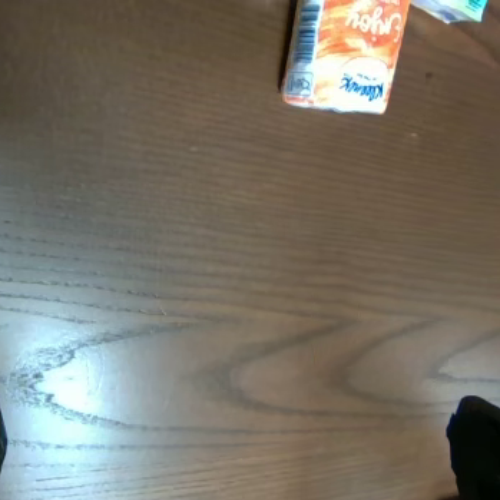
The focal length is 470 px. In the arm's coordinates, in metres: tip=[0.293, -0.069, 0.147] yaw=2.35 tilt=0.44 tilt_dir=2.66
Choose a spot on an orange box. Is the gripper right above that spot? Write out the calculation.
Orange box: at (348, 30)
Spot straight below the gripper: (90, 230)
Error right in the picture ≈ 0.122 m
Error up in the picture ≈ 0.096 m
Picture right, in the arm's axes = (cos(yaw), sin(yaw)) = (cos(2.35), sin(2.35)) = (-0.703, 0.711)
Picture up, in the arm's axes = (-sin(yaw), cos(yaw)) = (-0.711, -0.703)
Move = error right × picture right + error up × picture up = 0.122 × (-0.703, 0.711) + 0.096 × (-0.711, -0.703) = (-0.154, 0.019) m
New position = tip + move = (0.293, -0.069) + (-0.154, 0.019) = (0.139, -0.050) m
Distance to move = √((-0.154)² + 0.019²) = 0.155 m
Lined up (within 0.02 m)? 0.155 ≥ 0.02, so no
